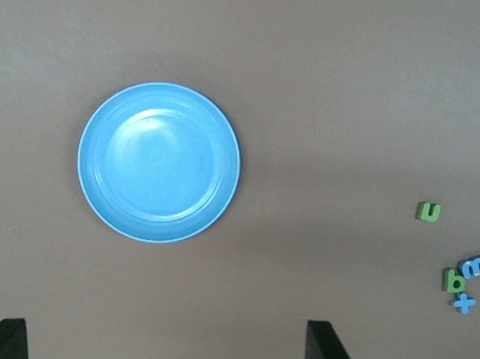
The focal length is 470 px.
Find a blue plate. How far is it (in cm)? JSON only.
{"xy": [158, 149], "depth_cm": 59.8}
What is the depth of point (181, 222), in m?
0.60
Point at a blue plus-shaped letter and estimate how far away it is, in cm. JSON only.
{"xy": [463, 301], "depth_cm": 63.3}
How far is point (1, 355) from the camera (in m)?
0.13
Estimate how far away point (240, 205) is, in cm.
61.5
